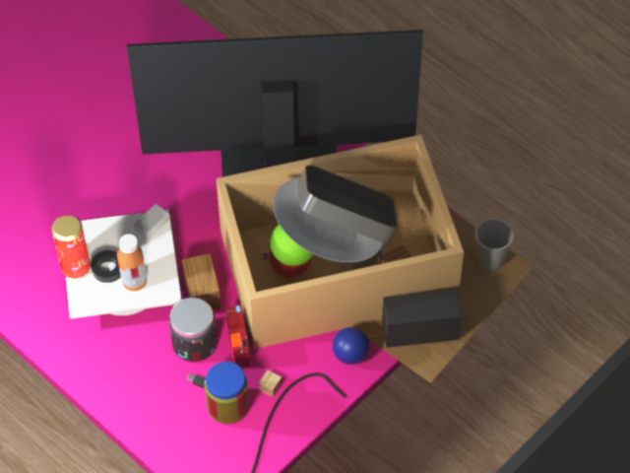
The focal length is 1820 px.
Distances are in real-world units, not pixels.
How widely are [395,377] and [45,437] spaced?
751mm

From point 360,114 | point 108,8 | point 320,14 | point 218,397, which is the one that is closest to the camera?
point 218,397

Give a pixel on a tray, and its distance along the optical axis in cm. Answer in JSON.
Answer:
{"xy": [347, 204], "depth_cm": 322.4}

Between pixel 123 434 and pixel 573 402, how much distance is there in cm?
80.1

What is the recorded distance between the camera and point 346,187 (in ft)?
10.64

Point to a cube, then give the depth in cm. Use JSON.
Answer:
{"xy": [270, 383], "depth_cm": 317.3}

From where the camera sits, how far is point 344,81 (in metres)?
3.23

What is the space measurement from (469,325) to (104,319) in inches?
25.83

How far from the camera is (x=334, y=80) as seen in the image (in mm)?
3228

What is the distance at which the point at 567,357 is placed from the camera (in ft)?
12.87

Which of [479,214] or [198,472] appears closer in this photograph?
[198,472]

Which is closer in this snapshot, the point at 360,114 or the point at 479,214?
the point at 360,114

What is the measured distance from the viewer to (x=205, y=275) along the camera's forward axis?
3.25 m

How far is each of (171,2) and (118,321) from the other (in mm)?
750

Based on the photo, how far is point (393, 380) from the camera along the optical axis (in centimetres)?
389.4

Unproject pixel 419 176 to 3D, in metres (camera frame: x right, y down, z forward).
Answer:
(0.191, -0.109, 3.321)

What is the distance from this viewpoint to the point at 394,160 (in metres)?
3.31

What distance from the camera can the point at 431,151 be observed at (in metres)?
4.22

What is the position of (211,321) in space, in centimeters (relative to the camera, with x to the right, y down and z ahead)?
(-18.1, 14.8, 316.1)
